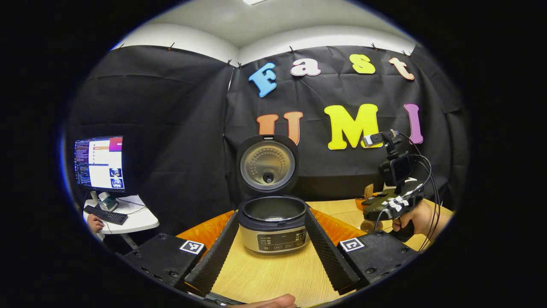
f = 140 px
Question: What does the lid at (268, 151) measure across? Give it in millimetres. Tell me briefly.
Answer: The estimated width of the lid at (268, 151) is 203 mm.

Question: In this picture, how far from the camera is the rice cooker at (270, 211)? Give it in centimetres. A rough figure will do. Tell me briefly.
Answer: The z-distance from the camera to the rice cooker at (270, 211) is 41 cm.

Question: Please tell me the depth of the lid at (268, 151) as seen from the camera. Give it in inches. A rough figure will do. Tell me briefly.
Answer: Along the camera's viewing axis, the lid at (268, 151) is 18 in out.

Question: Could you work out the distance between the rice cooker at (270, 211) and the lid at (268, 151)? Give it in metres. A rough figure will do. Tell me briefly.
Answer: The distance from the rice cooker at (270, 211) to the lid at (268, 151) is 0.22 m.

